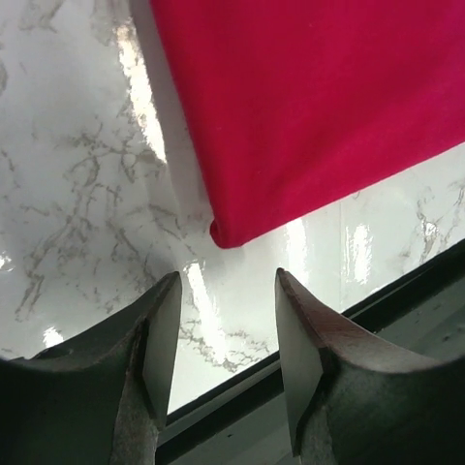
How far are the fingers' ends from the red cloth located at (314, 99)?
a. 7.6 centimetres
b. 12.8 centimetres
Answer: a. 7.6 centimetres
